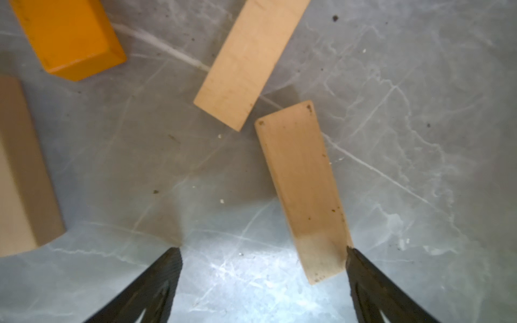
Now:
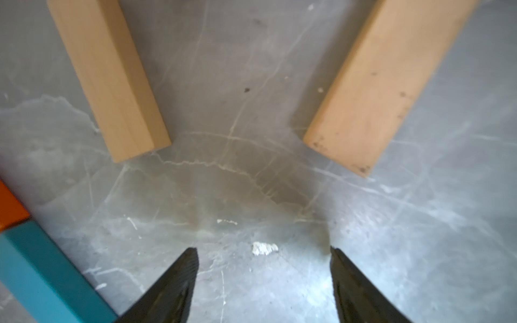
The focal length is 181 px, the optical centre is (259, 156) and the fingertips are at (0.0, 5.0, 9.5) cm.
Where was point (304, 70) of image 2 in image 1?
[210, 183]
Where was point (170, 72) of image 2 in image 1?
[74, 163]
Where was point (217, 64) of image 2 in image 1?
[128, 165]
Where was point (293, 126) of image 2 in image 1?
[196, 227]
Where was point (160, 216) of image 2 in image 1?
[39, 306]
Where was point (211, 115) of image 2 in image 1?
[116, 208]
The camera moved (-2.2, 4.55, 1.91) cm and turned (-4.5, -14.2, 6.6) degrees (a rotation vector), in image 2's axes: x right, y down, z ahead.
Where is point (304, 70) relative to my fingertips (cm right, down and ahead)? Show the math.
In image 1: (210, 183)
Lens distortion: small
With the camera's turn undone = (210, 183) rotated by (4.5, 14.2, -6.6) degrees = (259, 171)
Disparity in y = 171 - 70 = 101 px
Pixels from centre = 171 - 156 = 15 px
Depth = (focal length · move down - pixels from centre · move ahead) / disparity = (181 · 4.55 - 15 · 1.91) / 101 = (823.55 - 28.65) / 101 = 794.9 / 101 = 7.9 cm
Right of the camera ≈ 2.0 cm
Down from the camera ≈ -3.5 cm
Offset = (right, down, depth) - fingertips = (2.0, -3.5, 7.9) - (0.0, 5.0, 9.5) = (2.0, -8.5, -1.6) cm
Between the fingers? no
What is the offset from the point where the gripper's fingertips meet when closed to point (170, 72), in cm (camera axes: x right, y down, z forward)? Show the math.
In image 1: (74, 163)
Lens distortion: small
With the camera's turn undone = (74, 163) rotated by (4.5, 14.2, -6.6) degrees = (150, 164)
Disparity in y = 164 - 72 = 92 px
Pixels from centre = 164 - 156 = 8 px
Depth = (focal length · move down - pixels from centre · move ahead) / disparity = (181 · 4.55 - 8 · 1.91) / 92 = (823.55 - 15.28) / 92 = 808.27 / 92 = 8.8 cm
Right of the camera ≈ -4.4 cm
Down from the camera ≈ -3.8 cm
Offset = (right, down, depth) - fingertips = (-4.4, -3.8, 8.8) - (0.0, 5.0, 9.5) = (-4.4, -8.8, -0.7) cm
Between the fingers? no
